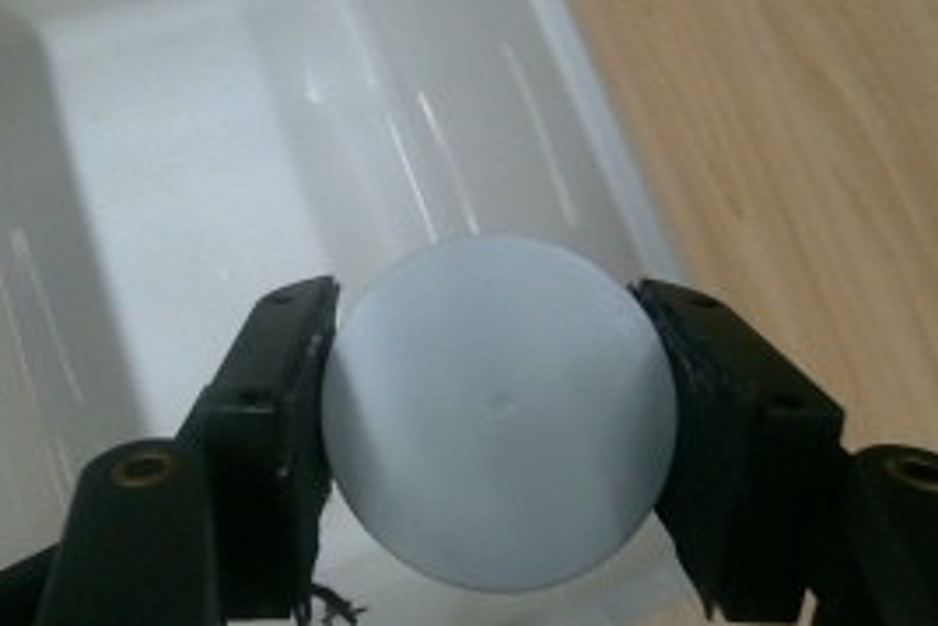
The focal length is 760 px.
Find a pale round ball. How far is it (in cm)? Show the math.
Pixel: (502, 414)
Edges: (500, 236), (500, 592)
Span in pixels = 592 - 236 = 356 px
Real span ~ 4.0 cm
Depth = focal length * real span / span in pixels = 760 * 4.0 / 356 = 8.5 cm
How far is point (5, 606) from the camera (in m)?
0.063
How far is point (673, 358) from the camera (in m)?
0.088
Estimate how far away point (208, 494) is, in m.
0.066
